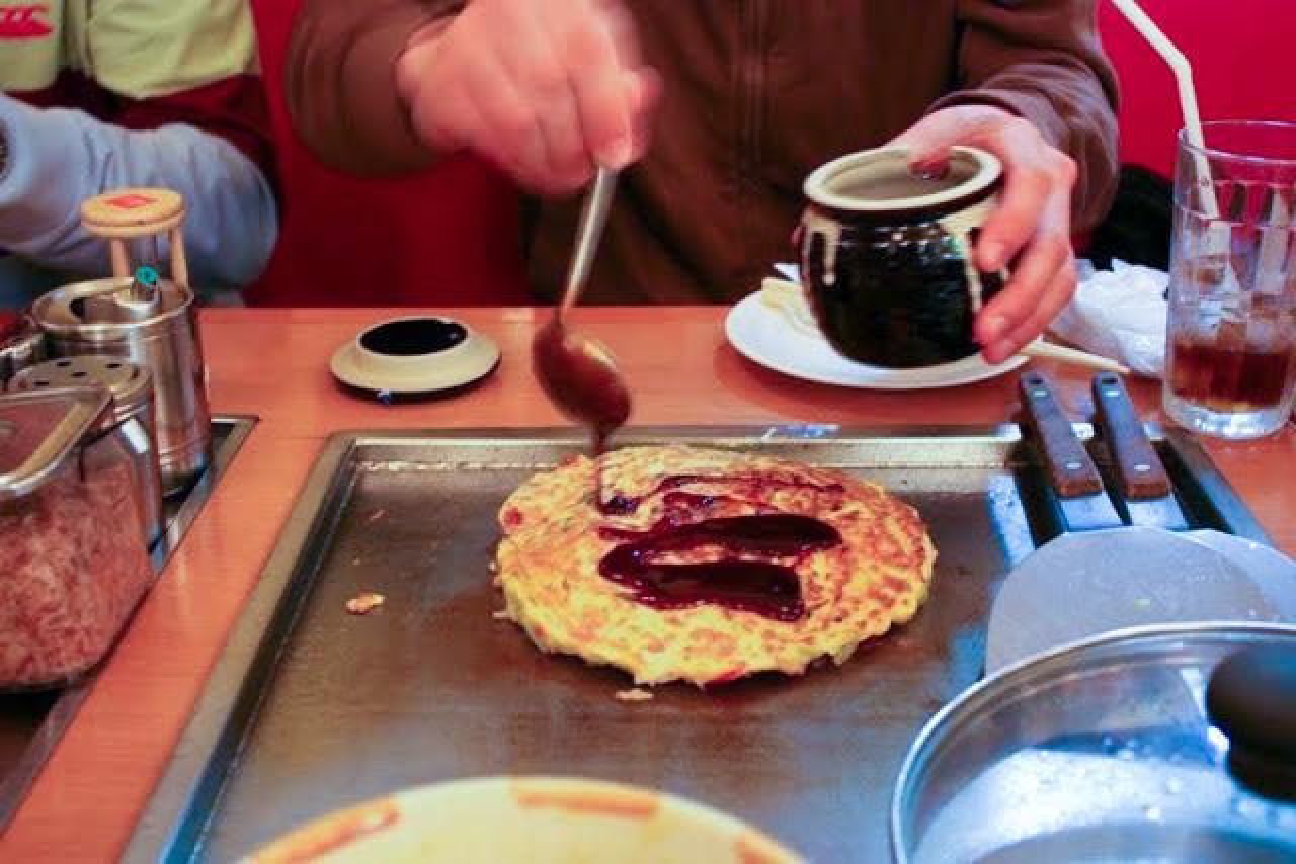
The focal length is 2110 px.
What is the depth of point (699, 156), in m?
1.364
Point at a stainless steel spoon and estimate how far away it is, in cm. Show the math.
Position in the image: (578, 353)
Edges: (596, 454), (600, 168)
Apparent span = √((600 − 596)² + (454 − 168)²) = 286 px
Real span ≈ 13.4 cm
Depth = focal length × real span / apparent span = 2110 × 13.4 / 286 = 98.9 cm
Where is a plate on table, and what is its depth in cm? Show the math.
Position in the image: (821, 363)
Edges: (725, 322), (1019, 367)
Apparent span = √((1019 − 725)² + (367 − 322)²) = 297 px
Real span ≈ 16.0 cm
Depth = focal length × real span / apparent span = 2110 × 16.0 / 297 = 113.7 cm
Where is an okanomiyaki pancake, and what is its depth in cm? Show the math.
Position in the image: (707, 561)
Edges: (497, 561), (930, 565)
Apparent span = √((930 − 497)² + (565 − 561)²) = 433 px
Real span ≈ 19.1 cm
Depth = focal length × real span / apparent span = 2110 × 19.1 / 433 = 93.1 cm
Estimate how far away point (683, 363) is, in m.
1.147
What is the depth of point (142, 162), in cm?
135.3
